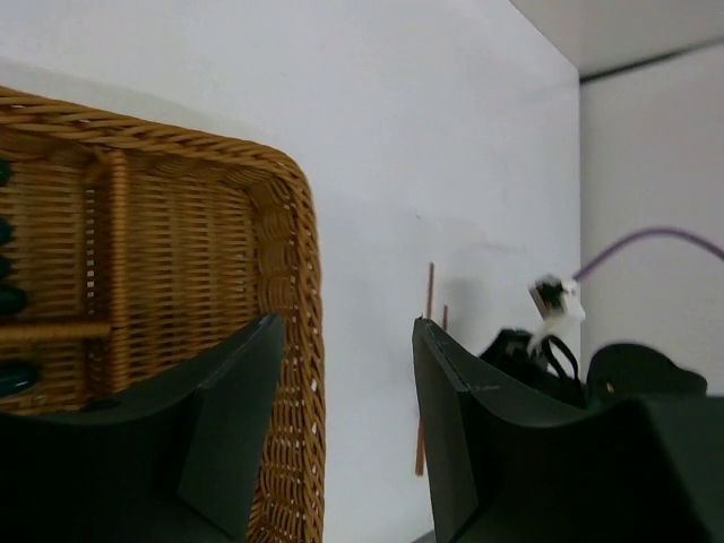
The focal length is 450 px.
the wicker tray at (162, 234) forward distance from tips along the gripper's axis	12 cm
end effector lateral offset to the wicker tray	left: 12 cm
